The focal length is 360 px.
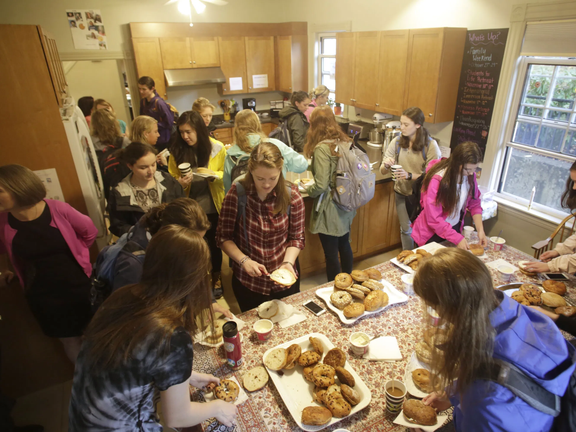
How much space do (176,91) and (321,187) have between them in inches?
181

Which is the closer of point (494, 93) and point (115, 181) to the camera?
point (115, 181)

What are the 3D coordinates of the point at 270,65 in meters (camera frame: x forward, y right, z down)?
(6.43, -0.30, -2.70)

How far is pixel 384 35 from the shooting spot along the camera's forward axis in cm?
394

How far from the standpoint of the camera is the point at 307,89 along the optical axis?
643 centimetres

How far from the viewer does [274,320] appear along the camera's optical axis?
175 centimetres

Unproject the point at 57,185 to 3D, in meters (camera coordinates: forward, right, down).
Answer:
(2.32, -1.45, -0.19)

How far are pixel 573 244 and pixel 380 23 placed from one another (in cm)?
359

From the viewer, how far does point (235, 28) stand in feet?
19.5

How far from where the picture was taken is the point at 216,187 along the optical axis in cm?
296

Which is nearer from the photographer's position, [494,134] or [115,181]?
[115,181]

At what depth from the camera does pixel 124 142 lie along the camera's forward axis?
3.53m

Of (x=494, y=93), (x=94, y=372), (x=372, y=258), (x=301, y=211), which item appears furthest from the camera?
(x=372, y=258)

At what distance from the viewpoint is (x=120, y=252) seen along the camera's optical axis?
1567 millimetres

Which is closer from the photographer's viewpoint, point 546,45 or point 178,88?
point 546,45

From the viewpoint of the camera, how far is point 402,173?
2.98m

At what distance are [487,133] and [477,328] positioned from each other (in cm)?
302

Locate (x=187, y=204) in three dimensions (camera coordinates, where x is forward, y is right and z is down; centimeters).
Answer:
(160, -44, -5)

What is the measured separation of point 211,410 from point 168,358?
1.00 feet

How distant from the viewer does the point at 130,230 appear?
66.5 inches

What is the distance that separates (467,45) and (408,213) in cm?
175

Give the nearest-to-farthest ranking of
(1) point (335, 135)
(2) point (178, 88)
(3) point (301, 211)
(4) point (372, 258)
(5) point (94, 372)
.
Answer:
(5) point (94, 372)
(3) point (301, 211)
(1) point (335, 135)
(4) point (372, 258)
(2) point (178, 88)

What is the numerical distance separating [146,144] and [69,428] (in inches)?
60.5
